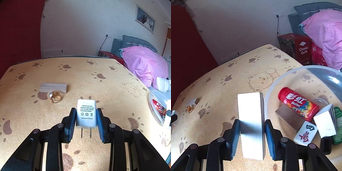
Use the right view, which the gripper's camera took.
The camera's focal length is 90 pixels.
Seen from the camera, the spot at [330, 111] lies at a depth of 10.9 centimetres.
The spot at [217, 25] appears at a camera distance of 130.5 centimetres.
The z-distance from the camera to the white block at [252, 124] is 10.4 centimetres.
